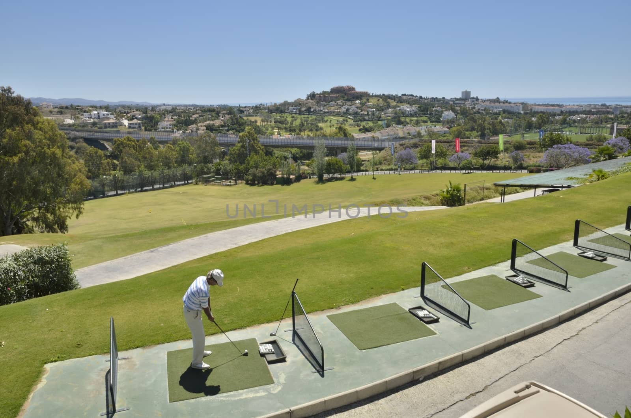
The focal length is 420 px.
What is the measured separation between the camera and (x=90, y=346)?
9125 mm

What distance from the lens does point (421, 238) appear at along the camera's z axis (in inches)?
666

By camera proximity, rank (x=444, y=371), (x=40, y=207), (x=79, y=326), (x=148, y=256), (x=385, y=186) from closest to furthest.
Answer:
(x=444, y=371)
(x=79, y=326)
(x=148, y=256)
(x=40, y=207)
(x=385, y=186)

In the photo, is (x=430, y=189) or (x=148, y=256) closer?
(x=148, y=256)

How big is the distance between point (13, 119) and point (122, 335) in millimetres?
30397

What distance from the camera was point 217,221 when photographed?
120ft

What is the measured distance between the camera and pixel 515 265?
549 inches

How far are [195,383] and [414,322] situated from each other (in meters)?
5.21

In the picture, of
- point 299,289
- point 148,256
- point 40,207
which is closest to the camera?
point 299,289

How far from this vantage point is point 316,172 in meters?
79.0

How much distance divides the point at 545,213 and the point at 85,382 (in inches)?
810

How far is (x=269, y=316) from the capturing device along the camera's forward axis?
10492mm

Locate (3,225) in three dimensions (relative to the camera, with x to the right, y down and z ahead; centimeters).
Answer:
(-2352, 126, 3189)

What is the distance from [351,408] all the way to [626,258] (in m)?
12.8

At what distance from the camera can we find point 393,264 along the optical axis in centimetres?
1421

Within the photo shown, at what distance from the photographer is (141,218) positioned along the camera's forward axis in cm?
4538

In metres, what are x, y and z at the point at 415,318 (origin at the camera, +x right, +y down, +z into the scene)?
(2.45, 2.69, 10.39)

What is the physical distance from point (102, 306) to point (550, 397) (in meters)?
10.8

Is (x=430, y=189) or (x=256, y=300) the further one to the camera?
(x=430, y=189)

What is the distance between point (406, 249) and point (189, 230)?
18.0 meters

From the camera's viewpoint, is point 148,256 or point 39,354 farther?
point 148,256

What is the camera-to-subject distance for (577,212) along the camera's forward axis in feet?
69.9

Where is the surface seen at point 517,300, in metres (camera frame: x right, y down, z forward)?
(5.44, 2.47, 11.39)
